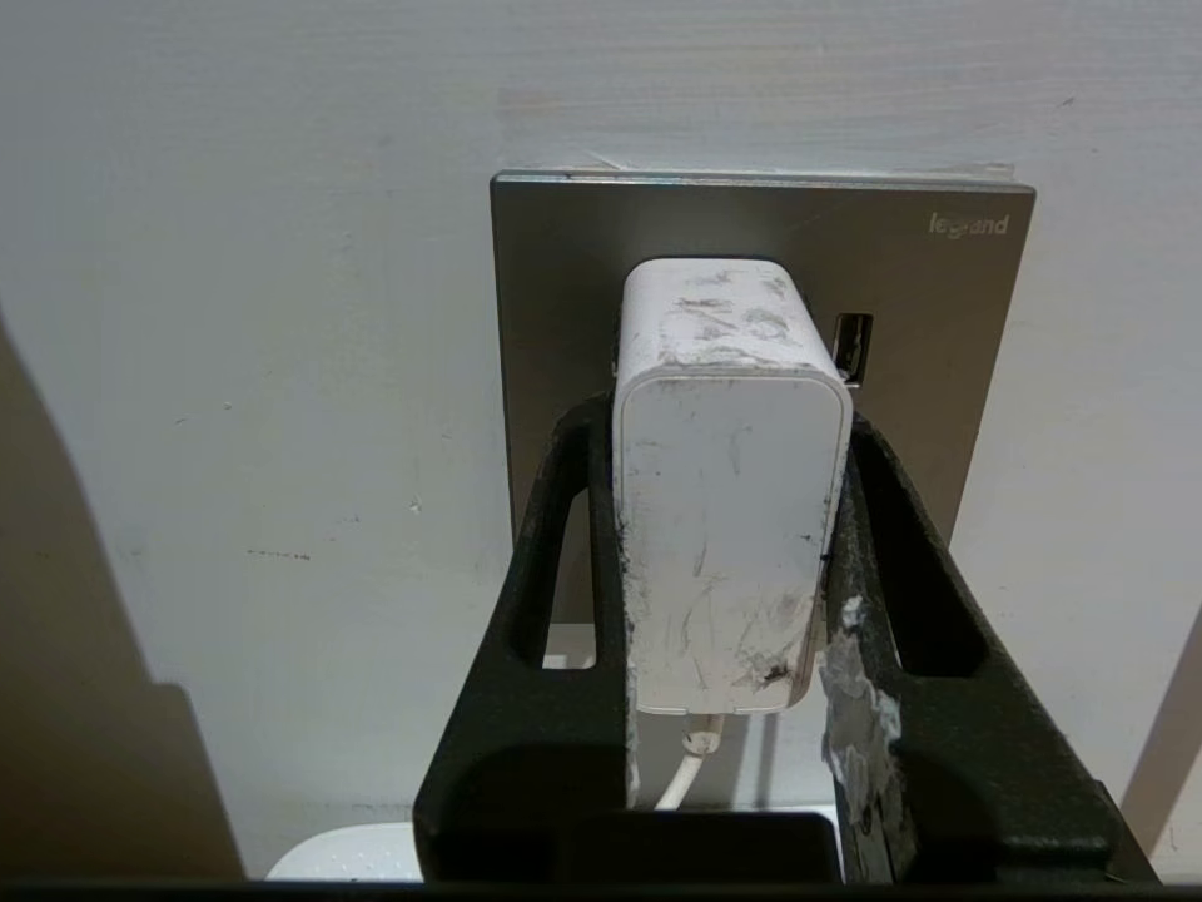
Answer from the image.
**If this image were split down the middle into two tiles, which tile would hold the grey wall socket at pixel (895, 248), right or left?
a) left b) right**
b

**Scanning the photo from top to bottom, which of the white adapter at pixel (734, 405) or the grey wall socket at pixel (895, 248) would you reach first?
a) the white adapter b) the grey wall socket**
b

